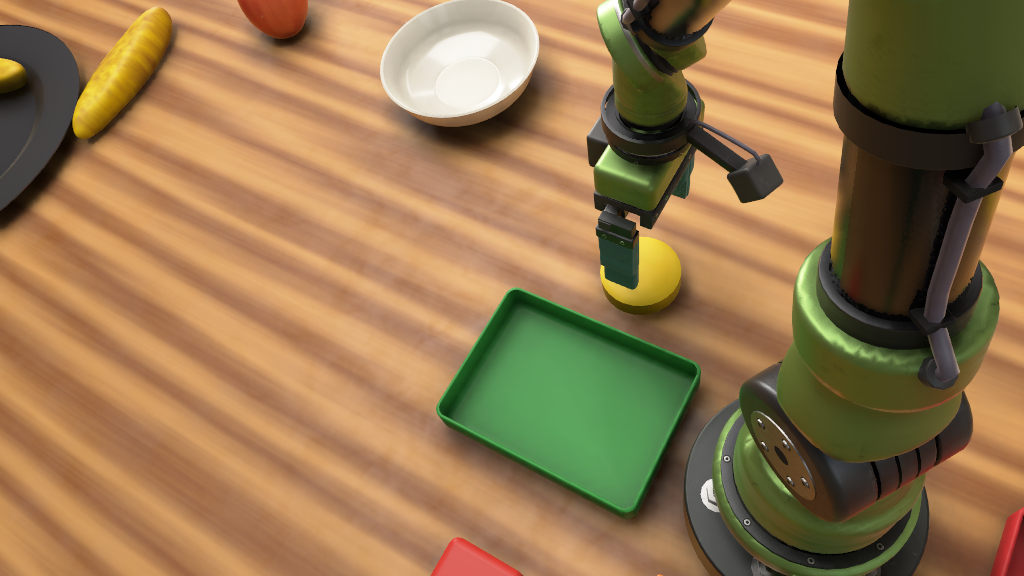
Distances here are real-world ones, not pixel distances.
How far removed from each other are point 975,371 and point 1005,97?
143mm

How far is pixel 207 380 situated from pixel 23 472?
195 mm

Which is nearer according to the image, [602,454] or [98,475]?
[602,454]

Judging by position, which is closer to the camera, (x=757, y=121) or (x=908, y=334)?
(x=908, y=334)

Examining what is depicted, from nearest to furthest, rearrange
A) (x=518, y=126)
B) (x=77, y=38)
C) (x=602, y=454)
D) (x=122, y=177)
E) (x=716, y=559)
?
(x=716, y=559) → (x=602, y=454) → (x=518, y=126) → (x=122, y=177) → (x=77, y=38)

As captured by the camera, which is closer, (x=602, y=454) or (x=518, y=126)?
(x=602, y=454)

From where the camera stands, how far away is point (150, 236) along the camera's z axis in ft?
2.821

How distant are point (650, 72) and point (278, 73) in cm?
63.2

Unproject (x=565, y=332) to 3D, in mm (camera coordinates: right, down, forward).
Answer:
(49, 41, 704)

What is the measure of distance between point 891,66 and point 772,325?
0.492m

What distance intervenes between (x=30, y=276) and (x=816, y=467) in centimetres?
85.6

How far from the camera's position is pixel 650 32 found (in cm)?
42.0

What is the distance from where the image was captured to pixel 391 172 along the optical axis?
841 millimetres

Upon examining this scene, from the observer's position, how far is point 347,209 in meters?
0.827

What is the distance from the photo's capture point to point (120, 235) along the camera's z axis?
0.869 m

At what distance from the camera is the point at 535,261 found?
75.1cm

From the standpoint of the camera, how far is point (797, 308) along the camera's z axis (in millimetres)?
318

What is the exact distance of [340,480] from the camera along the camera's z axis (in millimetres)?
677

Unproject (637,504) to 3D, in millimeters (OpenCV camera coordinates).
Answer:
(98, 168, 593)

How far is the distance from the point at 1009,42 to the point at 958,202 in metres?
0.055

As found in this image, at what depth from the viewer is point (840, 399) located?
337 millimetres

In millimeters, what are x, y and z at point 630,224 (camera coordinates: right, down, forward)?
(88, -47, 568)

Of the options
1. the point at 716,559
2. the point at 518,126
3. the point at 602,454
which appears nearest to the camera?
the point at 716,559
